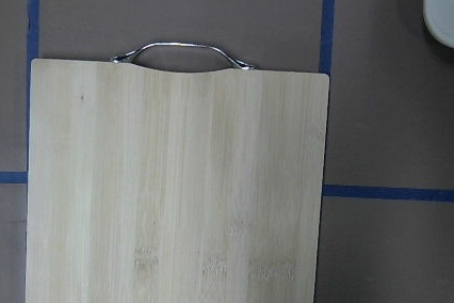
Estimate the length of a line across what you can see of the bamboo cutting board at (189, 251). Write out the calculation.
Actual size ≈ 24.1 cm
Opposite edges: (28, 243), (315, 258)
Size in pixels = √((315 − 28)² + (258 − 243)²) = 287 px
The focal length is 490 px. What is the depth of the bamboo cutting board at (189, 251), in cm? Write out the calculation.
Distance from the camera = focal length × actual size / size in pixels = 490 × 24.1 / 287 = 41.1 cm
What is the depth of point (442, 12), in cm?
39.3
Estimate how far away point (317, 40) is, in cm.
40.2
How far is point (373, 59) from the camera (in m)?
0.402
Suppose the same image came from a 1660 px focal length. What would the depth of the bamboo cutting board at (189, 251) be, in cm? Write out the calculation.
Distance from the camera = focal length × actual size / size in pixels = 1660 × 24.1 / 287 = 139.4 cm
